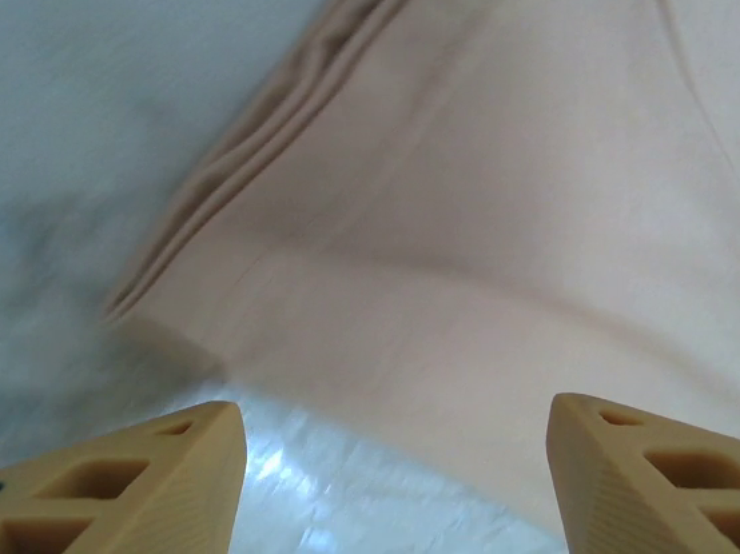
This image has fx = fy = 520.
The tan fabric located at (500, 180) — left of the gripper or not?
No.
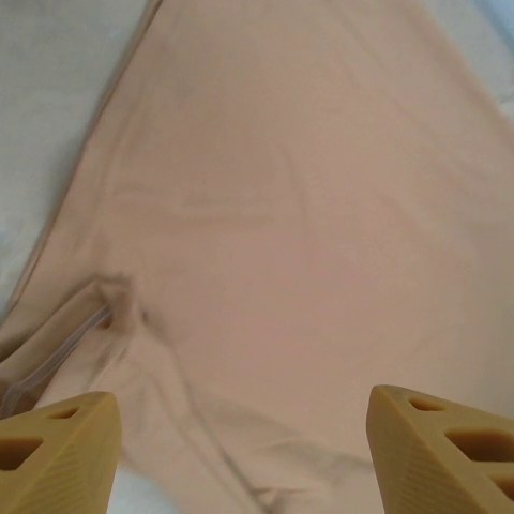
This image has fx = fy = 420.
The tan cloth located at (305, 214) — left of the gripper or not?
No.
